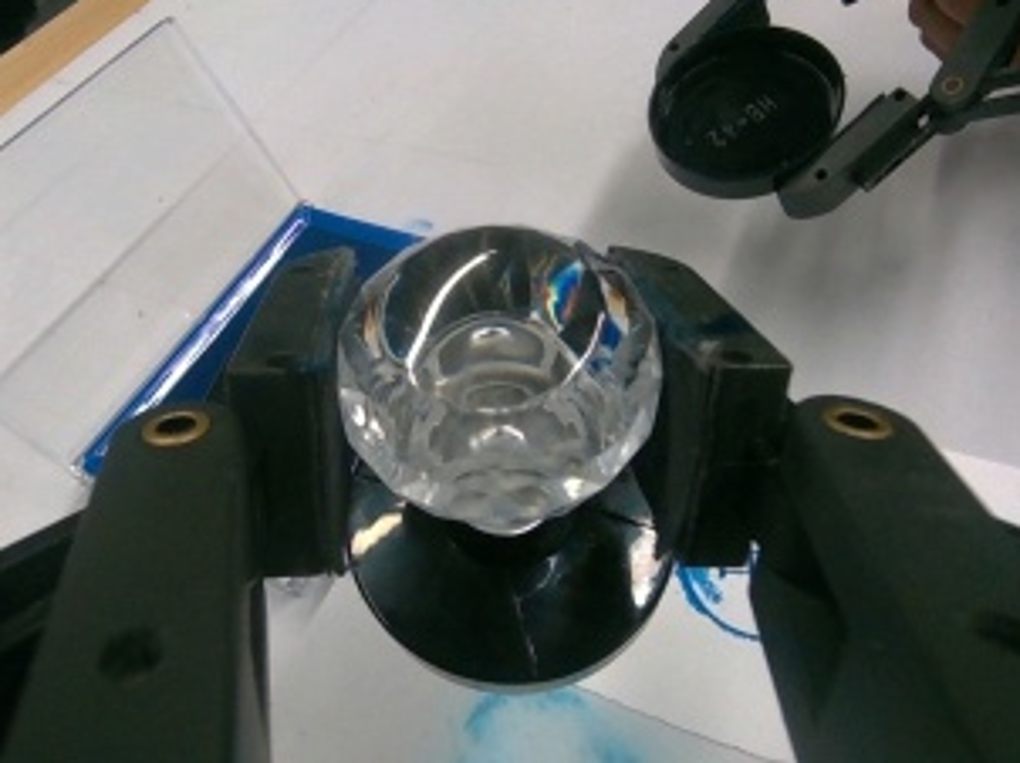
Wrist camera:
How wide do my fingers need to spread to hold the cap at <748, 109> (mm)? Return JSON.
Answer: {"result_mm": 56}
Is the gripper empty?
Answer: No, it's holding something.
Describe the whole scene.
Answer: Two black gripper jaws hold a clear, faceted knob with a glossy black round base over a white surface marked with blue ink. To the left is a blue case with an open transparent lid. At the upper right, another black gripper holds a round black cap, with part of a hand visible near the corner.
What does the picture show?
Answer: A black gripper holds a faceted clear knob attached to a shiny black round base, above a white surface with blue ink marks.
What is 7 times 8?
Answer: 56
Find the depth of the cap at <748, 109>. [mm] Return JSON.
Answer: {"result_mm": 214}
